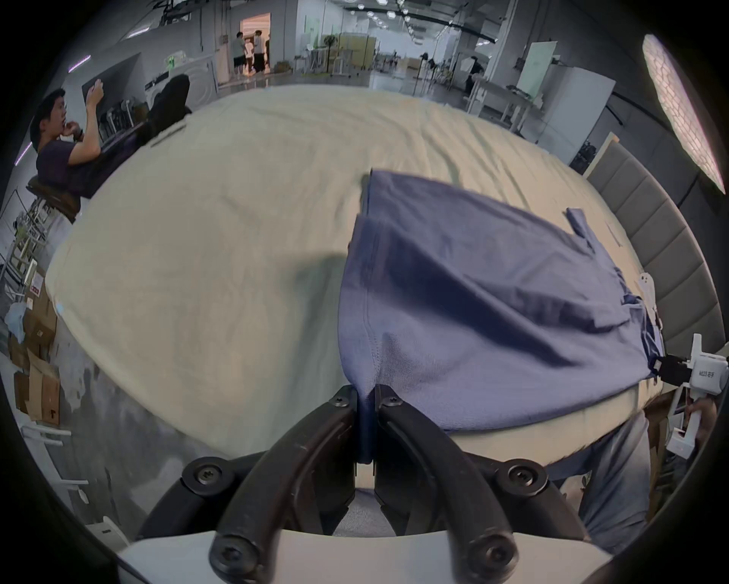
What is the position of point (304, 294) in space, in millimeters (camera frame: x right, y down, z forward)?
(-50, 1, 174)

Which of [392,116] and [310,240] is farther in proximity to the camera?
[392,116]

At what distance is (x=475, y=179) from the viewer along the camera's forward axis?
0.307m

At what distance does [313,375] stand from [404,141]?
1.355ft

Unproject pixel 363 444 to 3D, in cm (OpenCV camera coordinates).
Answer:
(-0.1, 7.0, 8.4)

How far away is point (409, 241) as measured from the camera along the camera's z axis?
193 mm

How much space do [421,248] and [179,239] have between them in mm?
267

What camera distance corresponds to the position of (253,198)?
22.4 cm

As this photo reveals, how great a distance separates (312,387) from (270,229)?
15.7 cm

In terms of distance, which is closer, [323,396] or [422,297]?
[323,396]

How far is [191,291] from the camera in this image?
0.161m

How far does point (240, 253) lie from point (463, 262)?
0.222 meters

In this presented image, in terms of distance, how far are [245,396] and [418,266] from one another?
17.7 centimetres

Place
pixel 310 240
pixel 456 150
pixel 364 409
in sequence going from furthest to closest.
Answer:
pixel 456 150, pixel 310 240, pixel 364 409

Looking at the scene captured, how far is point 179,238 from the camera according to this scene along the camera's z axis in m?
0.186

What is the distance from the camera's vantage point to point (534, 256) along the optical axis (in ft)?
0.754

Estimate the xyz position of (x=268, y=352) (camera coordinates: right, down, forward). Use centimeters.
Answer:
(-7.3, 4.5, 14.9)

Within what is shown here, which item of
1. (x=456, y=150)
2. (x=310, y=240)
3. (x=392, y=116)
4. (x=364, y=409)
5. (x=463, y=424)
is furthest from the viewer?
(x=392, y=116)

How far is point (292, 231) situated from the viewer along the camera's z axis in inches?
8.04

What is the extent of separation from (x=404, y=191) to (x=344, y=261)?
129mm

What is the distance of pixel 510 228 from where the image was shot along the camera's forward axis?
0.807 feet

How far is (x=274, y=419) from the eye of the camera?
0.127m
